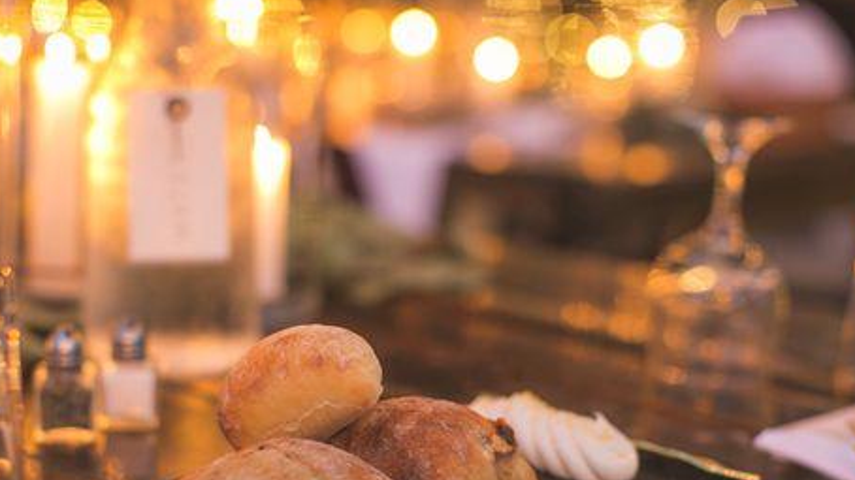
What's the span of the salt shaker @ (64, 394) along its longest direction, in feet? 0.2
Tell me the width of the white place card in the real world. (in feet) 0.2
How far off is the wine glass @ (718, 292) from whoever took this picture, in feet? 4.4
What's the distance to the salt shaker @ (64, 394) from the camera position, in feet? 3.8
